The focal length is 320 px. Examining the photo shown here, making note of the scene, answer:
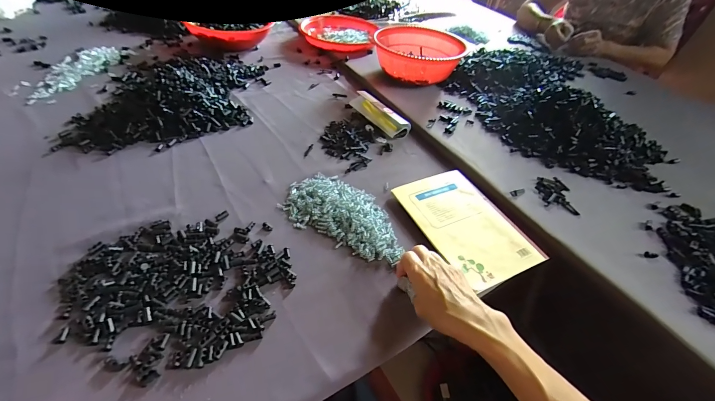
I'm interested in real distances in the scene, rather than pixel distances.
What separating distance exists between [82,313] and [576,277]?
0.64 metres

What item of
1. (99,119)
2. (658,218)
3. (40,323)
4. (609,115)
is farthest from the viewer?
(609,115)

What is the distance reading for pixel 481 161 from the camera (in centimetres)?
61.1

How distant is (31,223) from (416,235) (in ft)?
1.78

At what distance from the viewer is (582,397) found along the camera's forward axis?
292 mm

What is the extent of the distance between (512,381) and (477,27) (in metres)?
1.32

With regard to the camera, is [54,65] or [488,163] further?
[54,65]

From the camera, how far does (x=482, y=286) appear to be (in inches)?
15.97

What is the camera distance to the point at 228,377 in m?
0.32

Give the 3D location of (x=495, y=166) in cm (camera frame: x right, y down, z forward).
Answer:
(26.4, -6.6, 60.4)

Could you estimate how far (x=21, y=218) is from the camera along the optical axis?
1.449 ft

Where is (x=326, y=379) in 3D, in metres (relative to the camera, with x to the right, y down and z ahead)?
(-0.032, 0.185, 0.327)

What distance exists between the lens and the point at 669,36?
3.647 feet

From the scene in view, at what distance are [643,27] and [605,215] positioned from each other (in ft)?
3.73

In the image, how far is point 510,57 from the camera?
0.89 m

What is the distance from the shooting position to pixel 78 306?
0.36m

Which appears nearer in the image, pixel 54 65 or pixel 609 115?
pixel 609 115

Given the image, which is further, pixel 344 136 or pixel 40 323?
pixel 344 136

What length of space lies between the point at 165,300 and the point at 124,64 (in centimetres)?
72.7

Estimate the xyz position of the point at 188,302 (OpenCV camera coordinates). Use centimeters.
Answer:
(-19.8, 12.0, 37.1)

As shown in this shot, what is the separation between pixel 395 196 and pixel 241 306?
281 millimetres

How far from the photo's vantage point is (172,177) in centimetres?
52.3

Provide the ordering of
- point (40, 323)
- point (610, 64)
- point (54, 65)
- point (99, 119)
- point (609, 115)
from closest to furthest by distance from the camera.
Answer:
point (40, 323) → point (99, 119) → point (609, 115) → point (54, 65) → point (610, 64)
